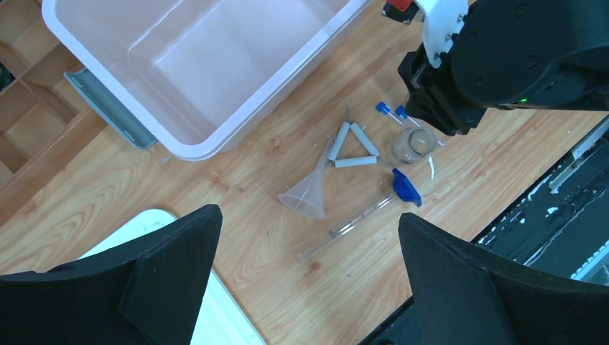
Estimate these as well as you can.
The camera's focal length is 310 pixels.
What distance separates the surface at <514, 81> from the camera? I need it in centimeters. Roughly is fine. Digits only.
16

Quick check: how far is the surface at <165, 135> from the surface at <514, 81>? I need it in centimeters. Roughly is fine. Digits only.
26

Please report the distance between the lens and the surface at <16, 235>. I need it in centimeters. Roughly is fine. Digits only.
41

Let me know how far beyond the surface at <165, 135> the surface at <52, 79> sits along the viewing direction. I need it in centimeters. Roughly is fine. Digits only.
13

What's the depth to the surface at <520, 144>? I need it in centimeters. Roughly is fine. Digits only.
43

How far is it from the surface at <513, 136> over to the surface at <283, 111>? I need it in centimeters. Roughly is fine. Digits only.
32

